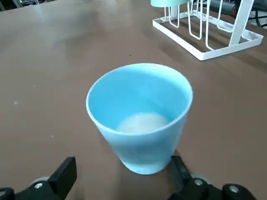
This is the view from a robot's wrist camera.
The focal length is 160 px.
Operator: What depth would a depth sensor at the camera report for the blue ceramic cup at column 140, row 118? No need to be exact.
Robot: 174mm
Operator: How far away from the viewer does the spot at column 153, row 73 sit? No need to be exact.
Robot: 150mm
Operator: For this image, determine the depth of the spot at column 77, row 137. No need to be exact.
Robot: 200mm
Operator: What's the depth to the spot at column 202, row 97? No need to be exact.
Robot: 223mm
